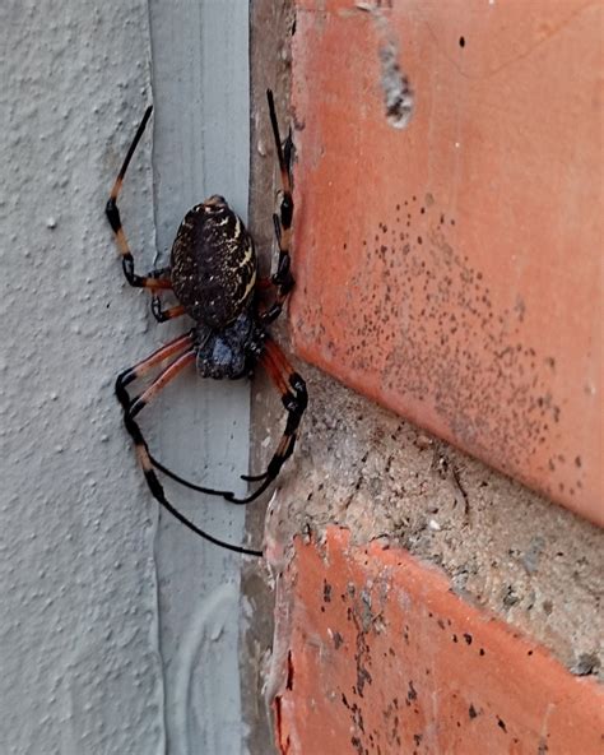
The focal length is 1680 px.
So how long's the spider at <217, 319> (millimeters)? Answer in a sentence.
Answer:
Measured along its longest side, the spider at <217, 319> is about 54 mm.
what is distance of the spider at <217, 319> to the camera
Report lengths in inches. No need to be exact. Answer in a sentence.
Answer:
The spider at <217, 319> sits 8 in from the camera.
